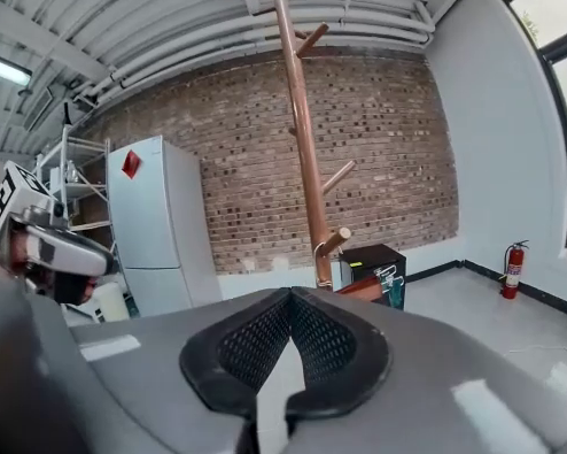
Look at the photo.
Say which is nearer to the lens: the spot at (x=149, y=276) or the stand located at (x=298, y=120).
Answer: stand located at (x=298, y=120)
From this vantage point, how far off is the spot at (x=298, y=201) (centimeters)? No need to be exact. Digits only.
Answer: 147
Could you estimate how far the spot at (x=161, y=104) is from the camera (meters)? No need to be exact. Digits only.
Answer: 1.37
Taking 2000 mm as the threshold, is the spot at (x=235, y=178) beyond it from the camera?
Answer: no
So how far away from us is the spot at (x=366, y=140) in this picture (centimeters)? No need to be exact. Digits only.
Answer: 132
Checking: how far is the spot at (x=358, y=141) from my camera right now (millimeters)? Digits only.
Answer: 1331
